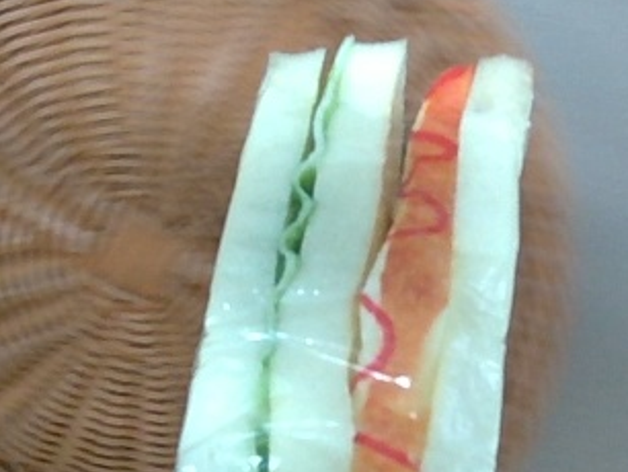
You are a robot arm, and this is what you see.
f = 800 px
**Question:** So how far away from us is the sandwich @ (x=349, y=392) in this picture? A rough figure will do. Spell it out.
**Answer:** one hundred thirteen millimetres

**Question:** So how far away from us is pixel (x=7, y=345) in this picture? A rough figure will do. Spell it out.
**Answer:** three hundred sixteen millimetres

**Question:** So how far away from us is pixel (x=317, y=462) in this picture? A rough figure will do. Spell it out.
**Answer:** one hundred nine millimetres

